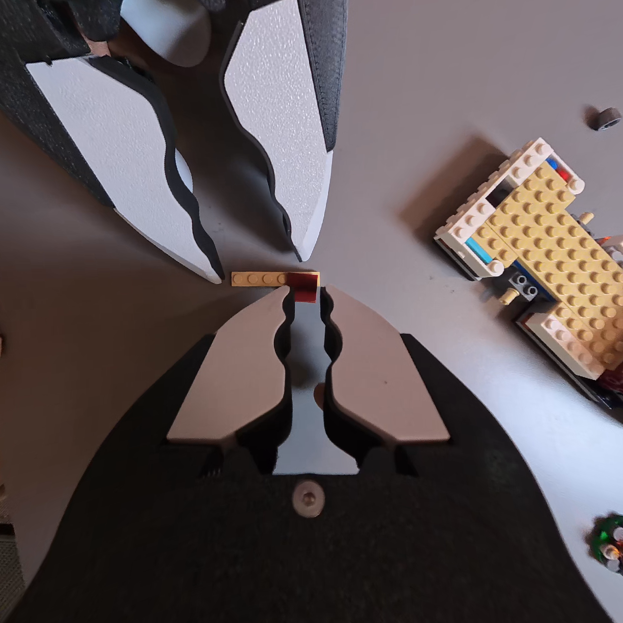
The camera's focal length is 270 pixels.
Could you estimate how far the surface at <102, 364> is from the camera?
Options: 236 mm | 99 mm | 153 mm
153 mm
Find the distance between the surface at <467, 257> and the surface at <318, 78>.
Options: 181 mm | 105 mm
105 mm
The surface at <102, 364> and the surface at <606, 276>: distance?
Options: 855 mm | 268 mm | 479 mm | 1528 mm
268 mm
